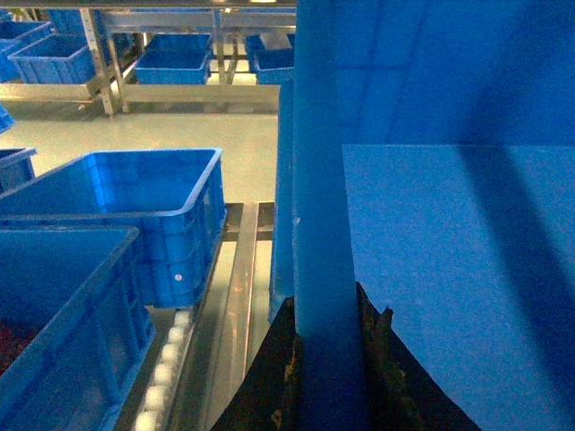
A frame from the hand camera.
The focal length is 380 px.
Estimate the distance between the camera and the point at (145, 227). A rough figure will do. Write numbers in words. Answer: Fifty-two centimetres.
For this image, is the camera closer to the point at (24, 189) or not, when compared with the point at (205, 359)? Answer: No.
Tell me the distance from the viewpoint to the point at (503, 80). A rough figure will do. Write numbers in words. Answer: Twenty-seven centimetres.
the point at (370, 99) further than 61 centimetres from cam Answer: No.
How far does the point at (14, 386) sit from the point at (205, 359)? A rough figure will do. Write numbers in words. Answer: Thirty-two centimetres.
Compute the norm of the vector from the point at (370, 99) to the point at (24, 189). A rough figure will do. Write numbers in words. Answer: Sixty-five centimetres.
